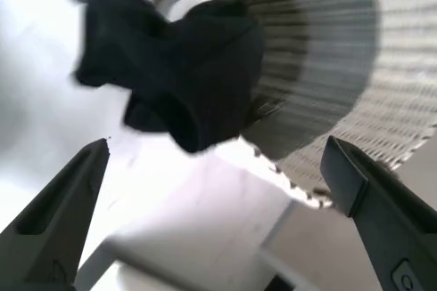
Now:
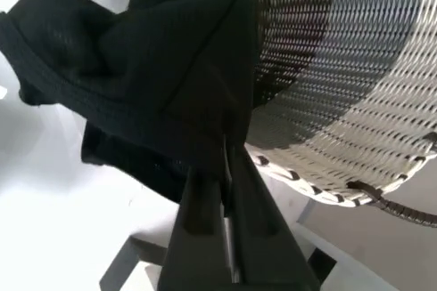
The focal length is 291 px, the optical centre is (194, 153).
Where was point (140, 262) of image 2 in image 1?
[115, 261]
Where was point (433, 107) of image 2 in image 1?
[381, 142]
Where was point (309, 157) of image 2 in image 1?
[283, 170]
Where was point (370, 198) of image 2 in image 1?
[331, 202]
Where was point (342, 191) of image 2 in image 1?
[309, 194]
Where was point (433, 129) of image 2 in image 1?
[380, 158]
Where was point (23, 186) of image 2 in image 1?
[11, 176]
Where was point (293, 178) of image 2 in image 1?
[275, 173]
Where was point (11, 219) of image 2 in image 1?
out of view
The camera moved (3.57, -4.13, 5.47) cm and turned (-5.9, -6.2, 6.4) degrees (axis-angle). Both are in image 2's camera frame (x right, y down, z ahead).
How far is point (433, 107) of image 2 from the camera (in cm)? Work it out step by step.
In image 1: (381, 142)
Lens distortion: too large to triangulate
Estimated depth ≈ 37.9 cm
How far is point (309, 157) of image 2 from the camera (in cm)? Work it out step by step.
In image 1: (283, 170)
Lens distortion: small
Without the rotation = (283, 170) rotated by (5.9, 6.2, -6.4) degrees = (319, 128)
Parallax in y = 128 − 157 = -29 px
Pixels from centre = 128 − 153 = -25 px
Depth = (focal length × move down − pixels from centre × move ahead) / parallax = (291 × (-4.13) − (-25) × 5.47) / (-29) = (-1201.83 − (-136.75)) / (-29) = -1065.08 / (-29) = 36.7 cm
